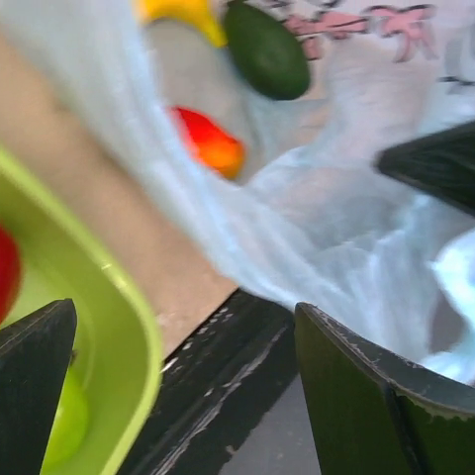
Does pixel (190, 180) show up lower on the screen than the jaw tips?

no

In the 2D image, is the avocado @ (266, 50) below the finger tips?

no

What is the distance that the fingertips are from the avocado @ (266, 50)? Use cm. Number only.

28

